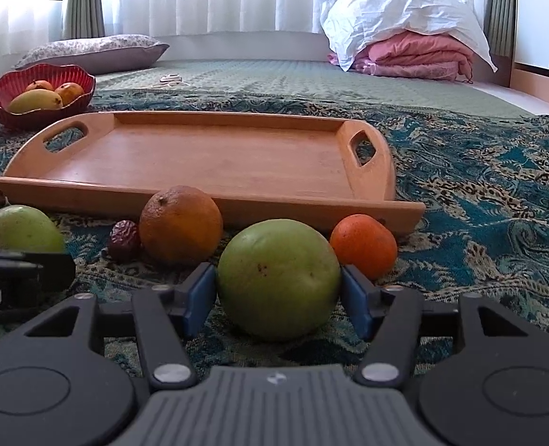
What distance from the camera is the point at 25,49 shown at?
119.0 centimetres

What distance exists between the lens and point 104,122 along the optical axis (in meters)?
0.430

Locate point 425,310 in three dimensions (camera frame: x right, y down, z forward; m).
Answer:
(0.040, 0.024, 0.088)

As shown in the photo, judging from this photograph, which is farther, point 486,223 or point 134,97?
point 134,97

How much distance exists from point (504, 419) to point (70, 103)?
2.079 feet

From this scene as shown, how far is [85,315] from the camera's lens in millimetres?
76

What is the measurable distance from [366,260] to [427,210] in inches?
4.75

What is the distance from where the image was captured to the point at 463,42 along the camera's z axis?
46.91 inches

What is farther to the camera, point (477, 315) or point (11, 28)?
point (11, 28)

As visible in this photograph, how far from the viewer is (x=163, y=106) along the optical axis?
0.575 m

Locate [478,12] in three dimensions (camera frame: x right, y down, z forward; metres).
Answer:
(1.056, -1.051, 1.378)

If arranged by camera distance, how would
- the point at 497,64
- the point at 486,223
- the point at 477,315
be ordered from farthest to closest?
the point at 497,64 → the point at 486,223 → the point at 477,315

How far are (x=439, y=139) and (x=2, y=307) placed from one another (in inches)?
20.94

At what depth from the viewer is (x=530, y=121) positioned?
0.659 m

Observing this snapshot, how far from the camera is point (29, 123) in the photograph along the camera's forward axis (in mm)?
464

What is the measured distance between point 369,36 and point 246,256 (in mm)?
1396

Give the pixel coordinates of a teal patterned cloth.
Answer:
(497, 215)

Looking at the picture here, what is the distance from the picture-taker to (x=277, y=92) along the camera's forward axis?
79.7cm
